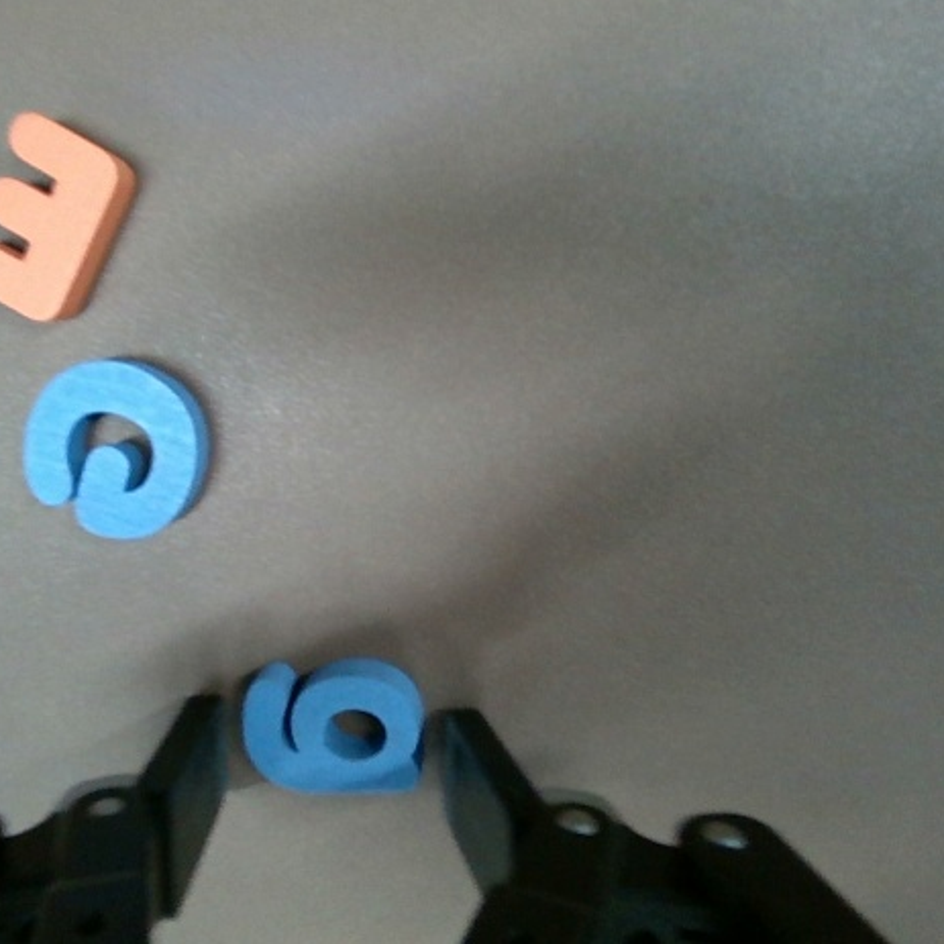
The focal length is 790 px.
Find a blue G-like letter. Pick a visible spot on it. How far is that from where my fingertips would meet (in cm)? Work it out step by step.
Where the fingertips would meet: at (338, 761), depth ≈ 16.4 cm
Blue G-like letter: at (125, 500), depth ≈ 14.2 cm
Forward = object depth − fingertip depth = 14.2 − 16.4 = -2.2 cm
Right of the fingertips ≈ -3.7 cm
Down from the fingertips ≈ -5.6 cm
Distance = √(forward² + right² + down²) = √((-2.2)² + (-3.7)² + (-5.6)²) = 7.1 cm
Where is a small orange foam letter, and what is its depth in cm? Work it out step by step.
Position in the image: (70, 221)
Edge pixels: (8, 306), (82, 136)
Size in pixels = √((82 − 8)² + (306 − 136)²) = 185 px
True size ≈ 3.2 cm
Depth = focal length × true size / size in pixels = 790 × 3.2 / 185 = 13.7 cm
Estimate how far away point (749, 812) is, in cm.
14.6
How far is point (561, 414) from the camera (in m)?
0.138
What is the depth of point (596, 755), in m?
0.147
